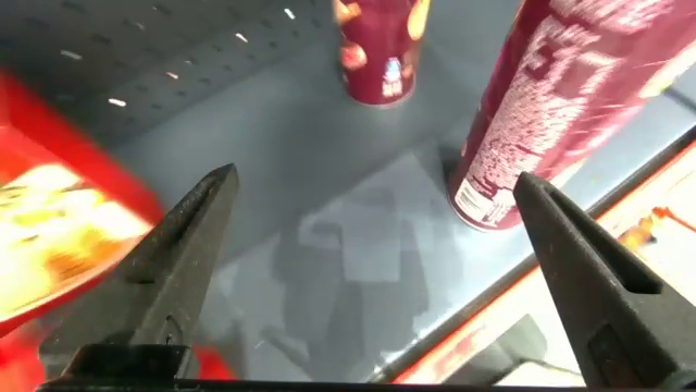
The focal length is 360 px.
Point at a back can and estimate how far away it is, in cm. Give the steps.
Pixel: (374, 54)
Endpoints: (340, 53), (419, 53)
Apparent span = 419 − 340 = 79 px
Real span ≈ 6.5 cm
Distance from the camera = focal length × real span / apparent span = 360 × 6.5 / 79 = 29.6 cm
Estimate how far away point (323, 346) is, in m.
0.243
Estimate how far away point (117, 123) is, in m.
0.316
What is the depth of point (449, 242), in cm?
26.9
